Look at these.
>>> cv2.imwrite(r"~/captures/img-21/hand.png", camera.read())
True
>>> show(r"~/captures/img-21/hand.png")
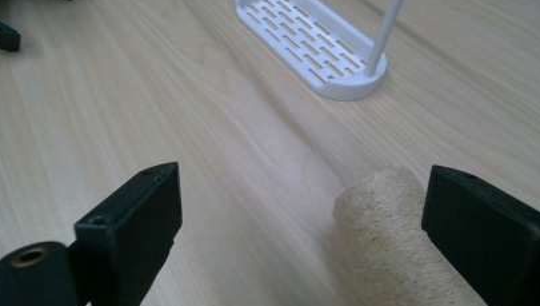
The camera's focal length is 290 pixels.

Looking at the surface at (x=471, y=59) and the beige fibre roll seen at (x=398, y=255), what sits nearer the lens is the beige fibre roll seen at (x=398, y=255).
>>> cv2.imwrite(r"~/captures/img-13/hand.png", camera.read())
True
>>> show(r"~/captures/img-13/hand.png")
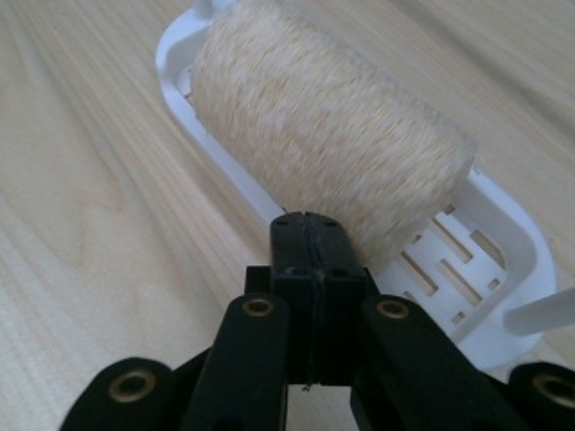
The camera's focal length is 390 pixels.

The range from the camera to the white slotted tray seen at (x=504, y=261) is 13.6 cm.
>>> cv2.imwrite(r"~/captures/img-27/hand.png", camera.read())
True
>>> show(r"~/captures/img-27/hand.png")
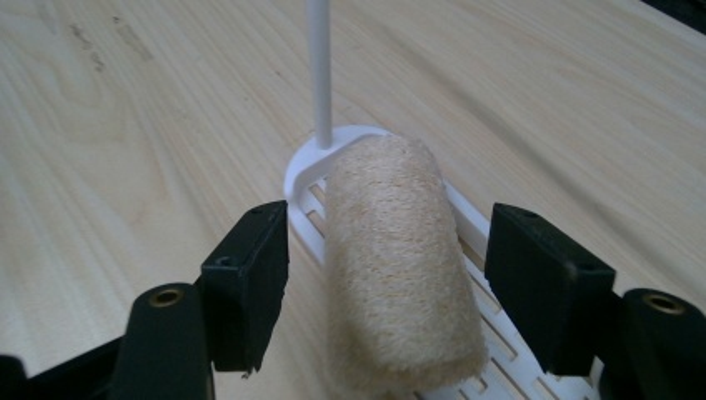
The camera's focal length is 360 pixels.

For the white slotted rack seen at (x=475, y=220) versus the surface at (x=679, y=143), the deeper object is the surface at (x=679, y=143).
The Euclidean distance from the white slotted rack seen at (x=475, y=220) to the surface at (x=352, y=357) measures 8.4 cm.
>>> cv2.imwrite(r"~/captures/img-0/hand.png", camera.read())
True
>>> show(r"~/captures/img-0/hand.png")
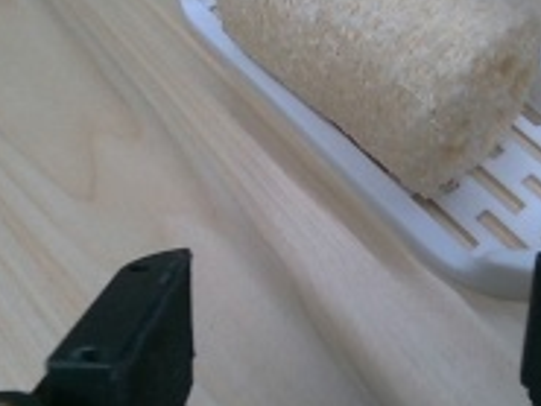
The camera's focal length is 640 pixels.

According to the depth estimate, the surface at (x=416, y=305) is 15.7 cm from the camera.
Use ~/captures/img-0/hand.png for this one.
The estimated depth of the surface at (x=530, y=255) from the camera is 14.7 cm.
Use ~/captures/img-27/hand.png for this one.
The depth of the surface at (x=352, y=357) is 10.6 cm.
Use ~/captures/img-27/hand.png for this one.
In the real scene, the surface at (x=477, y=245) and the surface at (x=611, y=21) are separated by 21.3 cm, point to point.
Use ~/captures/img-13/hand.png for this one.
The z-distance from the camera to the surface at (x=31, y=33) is 16.6 cm.
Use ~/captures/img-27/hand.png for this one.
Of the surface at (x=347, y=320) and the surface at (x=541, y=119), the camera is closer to the surface at (x=347, y=320).
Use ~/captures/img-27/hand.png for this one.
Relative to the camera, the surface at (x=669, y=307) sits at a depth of 6.3 cm.
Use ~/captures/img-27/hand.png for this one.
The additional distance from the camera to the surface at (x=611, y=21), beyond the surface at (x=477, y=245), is 8.9 cm.
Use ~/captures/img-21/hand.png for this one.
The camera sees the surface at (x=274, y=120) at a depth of 21.1 cm.
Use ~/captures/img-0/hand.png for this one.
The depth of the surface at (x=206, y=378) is 15.1 cm.
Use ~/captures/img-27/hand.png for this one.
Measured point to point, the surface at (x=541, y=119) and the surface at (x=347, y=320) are 16.9 cm apart.
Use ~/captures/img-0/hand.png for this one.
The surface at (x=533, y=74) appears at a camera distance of 15.9 cm.
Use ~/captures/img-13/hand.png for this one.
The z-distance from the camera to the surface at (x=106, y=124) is 14.9 cm.
